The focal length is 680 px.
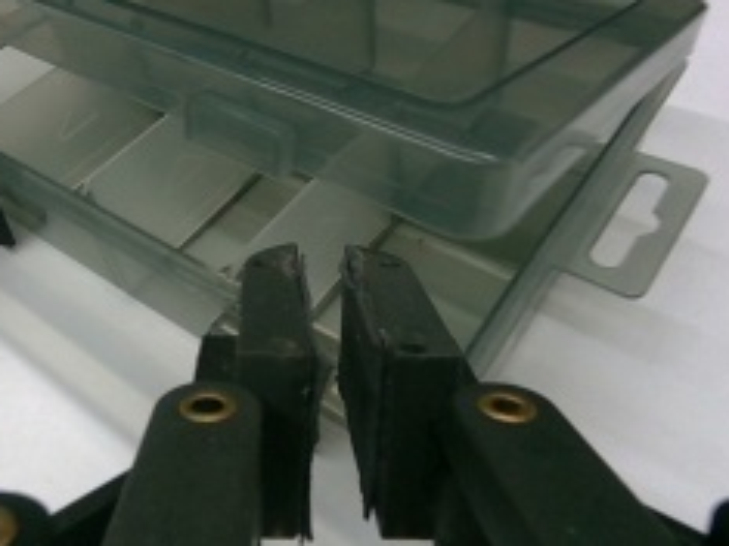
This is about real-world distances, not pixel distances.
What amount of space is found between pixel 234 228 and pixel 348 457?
0.08 m

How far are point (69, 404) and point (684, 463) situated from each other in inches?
5.63

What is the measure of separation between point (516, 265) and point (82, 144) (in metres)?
0.14

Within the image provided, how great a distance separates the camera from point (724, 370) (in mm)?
170

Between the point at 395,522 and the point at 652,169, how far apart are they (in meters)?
0.12

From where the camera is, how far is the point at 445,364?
73 mm

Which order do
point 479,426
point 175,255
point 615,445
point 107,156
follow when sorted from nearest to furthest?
1. point 479,426
2. point 175,255
3. point 615,445
4. point 107,156

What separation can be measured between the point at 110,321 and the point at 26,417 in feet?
0.11

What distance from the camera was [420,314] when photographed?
0.261 feet

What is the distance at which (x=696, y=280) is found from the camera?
18.7cm

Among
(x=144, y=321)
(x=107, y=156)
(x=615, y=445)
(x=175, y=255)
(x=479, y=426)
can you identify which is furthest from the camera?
(x=107, y=156)

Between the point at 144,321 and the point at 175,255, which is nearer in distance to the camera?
the point at 175,255

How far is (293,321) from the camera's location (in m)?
0.08

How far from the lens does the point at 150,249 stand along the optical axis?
5.75 inches

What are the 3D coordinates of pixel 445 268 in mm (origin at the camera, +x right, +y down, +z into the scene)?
(21, -1, 190)

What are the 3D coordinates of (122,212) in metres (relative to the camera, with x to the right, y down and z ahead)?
(-0.063, -0.016, 0.167)

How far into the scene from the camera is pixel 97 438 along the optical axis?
0.16 m

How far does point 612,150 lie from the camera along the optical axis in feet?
0.51

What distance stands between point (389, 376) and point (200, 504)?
0.084 ft

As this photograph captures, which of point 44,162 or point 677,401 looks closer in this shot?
point 677,401

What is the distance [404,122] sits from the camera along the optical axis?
88 mm

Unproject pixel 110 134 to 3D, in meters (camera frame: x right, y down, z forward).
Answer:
(-0.085, -0.046, 0.215)

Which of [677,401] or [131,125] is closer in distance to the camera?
[677,401]
